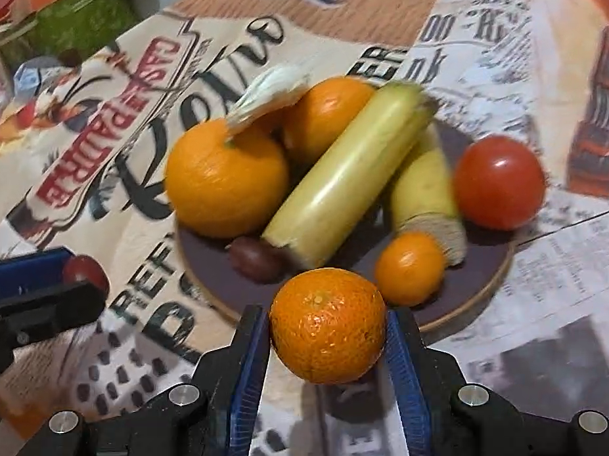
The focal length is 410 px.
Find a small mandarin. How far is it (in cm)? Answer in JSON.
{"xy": [328, 325], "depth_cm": 11.0}
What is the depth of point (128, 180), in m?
0.287
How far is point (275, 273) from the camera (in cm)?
20.0
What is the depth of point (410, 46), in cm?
36.4
